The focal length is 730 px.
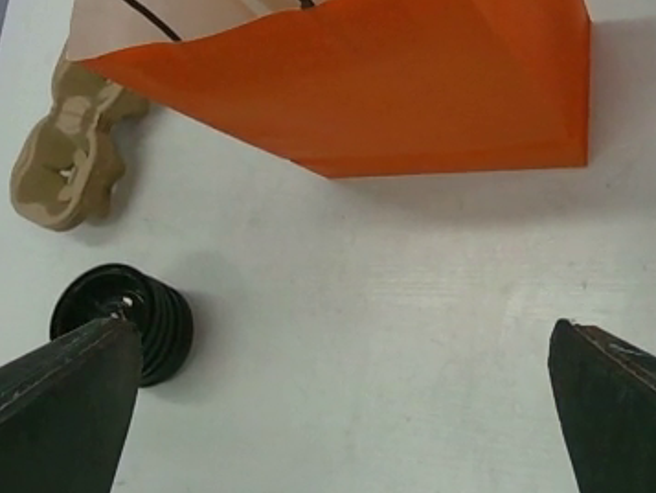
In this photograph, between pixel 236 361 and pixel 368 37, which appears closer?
pixel 368 37

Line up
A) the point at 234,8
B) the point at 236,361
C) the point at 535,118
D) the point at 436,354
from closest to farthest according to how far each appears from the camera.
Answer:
the point at 535,118 < the point at 234,8 < the point at 436,354 < the point at 236,361

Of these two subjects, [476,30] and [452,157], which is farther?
[452,157]

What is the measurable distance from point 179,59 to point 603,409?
0.923 feet

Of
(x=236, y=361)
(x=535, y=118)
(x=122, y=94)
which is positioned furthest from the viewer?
(x=122, y=94)

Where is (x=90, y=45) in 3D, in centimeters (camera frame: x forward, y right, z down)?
(37.6, -12.4, -10.6)

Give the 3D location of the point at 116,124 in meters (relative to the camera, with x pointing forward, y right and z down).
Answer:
(0.675, -0.197, -0.115)

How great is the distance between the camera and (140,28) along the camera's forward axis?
396 mm

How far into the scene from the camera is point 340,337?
1.824 feet

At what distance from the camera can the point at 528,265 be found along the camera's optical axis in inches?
19.41

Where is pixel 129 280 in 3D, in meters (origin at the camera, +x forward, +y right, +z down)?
(0.579, -0.157, 0.026)

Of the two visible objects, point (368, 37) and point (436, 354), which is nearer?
point (368, 37)

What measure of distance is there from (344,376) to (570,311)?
0.567 feet

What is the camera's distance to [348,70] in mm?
338

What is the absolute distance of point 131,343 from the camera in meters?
0.144

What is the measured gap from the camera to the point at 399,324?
1.749 feet

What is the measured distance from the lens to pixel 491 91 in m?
0.366

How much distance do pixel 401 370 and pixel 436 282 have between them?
0.223 feet

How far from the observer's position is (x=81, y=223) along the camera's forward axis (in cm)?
72.8

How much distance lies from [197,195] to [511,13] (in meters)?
0.393

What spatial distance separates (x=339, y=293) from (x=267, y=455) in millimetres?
136

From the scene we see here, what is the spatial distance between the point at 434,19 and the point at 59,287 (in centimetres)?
54.9

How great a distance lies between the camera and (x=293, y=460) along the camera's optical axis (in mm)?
556
